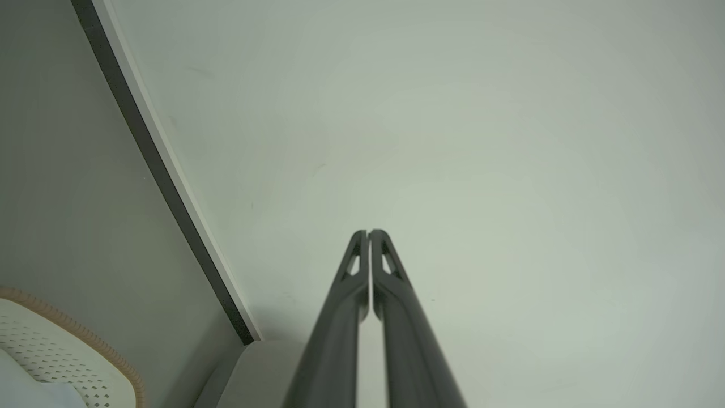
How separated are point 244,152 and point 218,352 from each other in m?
0.56

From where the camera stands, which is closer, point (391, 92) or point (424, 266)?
point (391, 92)

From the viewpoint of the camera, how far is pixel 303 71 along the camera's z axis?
48.3 centimetres

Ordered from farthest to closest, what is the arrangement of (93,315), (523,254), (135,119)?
1. (523,254)
2. (135,119)
3. (93,315)

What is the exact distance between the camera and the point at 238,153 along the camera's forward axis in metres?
0.57

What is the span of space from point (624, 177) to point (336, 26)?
0.62 m

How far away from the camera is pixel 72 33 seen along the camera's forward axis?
1.428 ft

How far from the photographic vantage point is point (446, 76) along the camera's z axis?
1.562ft

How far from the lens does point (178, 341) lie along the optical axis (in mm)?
621

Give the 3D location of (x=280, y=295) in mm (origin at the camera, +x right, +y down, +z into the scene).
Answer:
(-227, 222, 766)

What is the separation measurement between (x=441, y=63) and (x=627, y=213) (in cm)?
51.7

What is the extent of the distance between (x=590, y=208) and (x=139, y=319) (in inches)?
37.72

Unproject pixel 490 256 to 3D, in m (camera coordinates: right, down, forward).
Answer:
(0.306, 0.099, 0.657)

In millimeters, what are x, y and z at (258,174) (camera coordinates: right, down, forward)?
(-221, -88, 588)

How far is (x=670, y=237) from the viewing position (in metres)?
0.59

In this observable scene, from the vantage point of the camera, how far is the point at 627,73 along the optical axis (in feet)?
1.47

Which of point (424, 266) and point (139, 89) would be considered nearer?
point (139, 89)

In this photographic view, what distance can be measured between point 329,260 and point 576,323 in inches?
27.76

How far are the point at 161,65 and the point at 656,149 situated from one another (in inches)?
37.24

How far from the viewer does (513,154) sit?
53.4 centimetres

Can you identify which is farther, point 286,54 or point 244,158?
point 244,158

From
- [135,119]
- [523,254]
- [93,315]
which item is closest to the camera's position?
[93,315]

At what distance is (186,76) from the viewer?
0.50 metres
